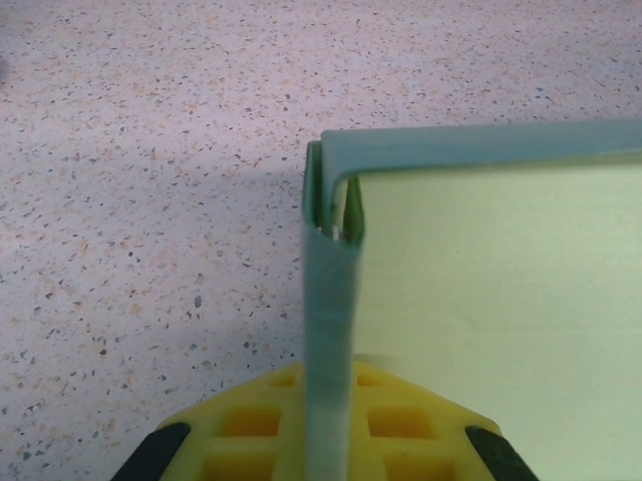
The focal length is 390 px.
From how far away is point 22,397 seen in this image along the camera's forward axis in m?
0.146

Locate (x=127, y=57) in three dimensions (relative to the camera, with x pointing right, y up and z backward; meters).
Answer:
(-0.128, 0.121, -0.257)

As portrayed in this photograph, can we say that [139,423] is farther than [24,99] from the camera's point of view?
No

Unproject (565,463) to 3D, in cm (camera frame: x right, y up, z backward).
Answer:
(7.1, -6.5, -11.3)

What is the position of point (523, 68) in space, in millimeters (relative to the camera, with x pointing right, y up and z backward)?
(143, 121, -274)

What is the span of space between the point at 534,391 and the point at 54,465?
6.19 inches

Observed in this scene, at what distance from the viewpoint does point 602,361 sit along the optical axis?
93mm

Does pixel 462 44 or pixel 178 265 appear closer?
pixel 178 265

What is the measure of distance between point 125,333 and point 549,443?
15.5 centimetres

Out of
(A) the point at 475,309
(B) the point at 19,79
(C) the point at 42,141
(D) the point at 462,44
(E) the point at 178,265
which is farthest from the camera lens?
(D) the point at 462,44

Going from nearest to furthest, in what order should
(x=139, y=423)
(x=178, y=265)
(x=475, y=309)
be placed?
1. (x=475, y=309)
2. (x=139, y=423)
3. (x=178, y=265)

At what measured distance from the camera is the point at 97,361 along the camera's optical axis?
0.155 m

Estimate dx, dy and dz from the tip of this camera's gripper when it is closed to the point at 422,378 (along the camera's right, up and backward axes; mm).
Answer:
(24, 0, -2)

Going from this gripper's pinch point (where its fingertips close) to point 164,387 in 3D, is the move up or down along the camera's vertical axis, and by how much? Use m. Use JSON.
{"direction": "down", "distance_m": 0.023}

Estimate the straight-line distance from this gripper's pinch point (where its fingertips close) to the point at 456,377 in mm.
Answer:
32

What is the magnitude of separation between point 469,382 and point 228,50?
0.257 meters

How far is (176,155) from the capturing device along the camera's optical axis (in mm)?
214

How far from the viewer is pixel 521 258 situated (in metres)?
0.079

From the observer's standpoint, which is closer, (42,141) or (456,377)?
(456,377)

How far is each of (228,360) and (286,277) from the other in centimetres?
4.4

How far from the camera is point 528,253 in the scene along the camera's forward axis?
0.079m

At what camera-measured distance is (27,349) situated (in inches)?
6.12

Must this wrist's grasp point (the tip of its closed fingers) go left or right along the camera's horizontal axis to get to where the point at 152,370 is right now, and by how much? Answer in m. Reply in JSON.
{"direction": "left", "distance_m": 0.068}

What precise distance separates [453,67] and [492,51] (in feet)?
0.130

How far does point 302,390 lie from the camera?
0.071 meters

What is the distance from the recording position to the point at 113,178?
203 mm

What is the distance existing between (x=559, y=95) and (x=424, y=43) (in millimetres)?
99
